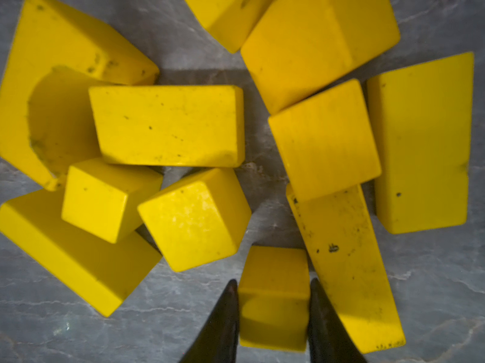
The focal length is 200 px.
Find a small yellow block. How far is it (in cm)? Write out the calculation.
Pixel: (274, 286)
Endpoints: (238, 295), (308, 301)
Apparent span = √((308 - 238)² + (301 - 295)²) = 70 px
Actual span ≈ 2.8 cm
Distance from the camera = focal length · actual span / apparent span = 200 · 2.8 / 70 = 8.0 cm
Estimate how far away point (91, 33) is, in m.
0.07
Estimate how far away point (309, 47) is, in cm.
6.3
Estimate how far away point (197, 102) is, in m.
0.08
